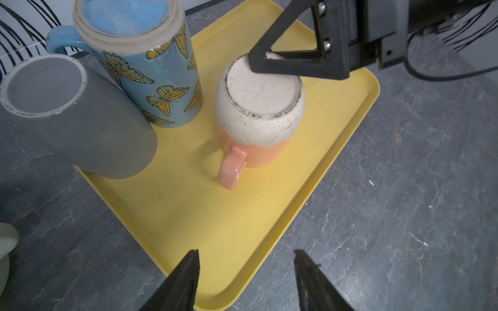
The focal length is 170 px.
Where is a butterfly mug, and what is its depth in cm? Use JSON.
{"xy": [147, 59], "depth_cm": 13.8}
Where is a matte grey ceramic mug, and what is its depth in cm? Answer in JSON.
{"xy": [68, 105], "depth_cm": 11.9}
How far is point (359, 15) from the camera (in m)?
0.12
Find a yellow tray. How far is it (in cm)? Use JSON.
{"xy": [177, 212], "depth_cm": 20.0}
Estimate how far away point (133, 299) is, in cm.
17.3
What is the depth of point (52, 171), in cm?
20.4
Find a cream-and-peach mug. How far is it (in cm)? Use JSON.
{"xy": [260, 100], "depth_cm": 14.7}
